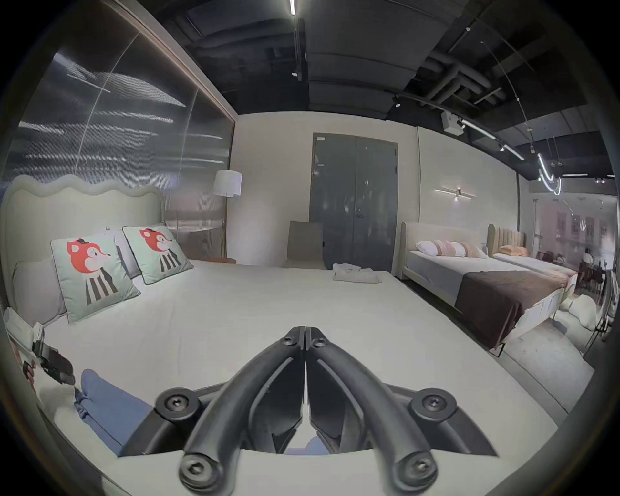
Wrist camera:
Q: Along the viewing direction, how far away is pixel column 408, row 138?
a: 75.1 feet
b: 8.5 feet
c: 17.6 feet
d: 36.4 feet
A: b
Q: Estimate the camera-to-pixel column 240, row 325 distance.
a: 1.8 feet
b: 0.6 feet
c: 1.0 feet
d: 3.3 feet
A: a
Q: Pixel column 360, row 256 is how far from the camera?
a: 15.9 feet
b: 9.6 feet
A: b
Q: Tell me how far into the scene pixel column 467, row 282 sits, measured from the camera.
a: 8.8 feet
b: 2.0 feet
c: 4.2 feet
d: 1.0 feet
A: c
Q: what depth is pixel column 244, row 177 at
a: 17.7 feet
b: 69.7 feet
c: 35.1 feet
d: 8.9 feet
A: d
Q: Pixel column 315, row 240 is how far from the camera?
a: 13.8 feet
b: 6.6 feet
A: b
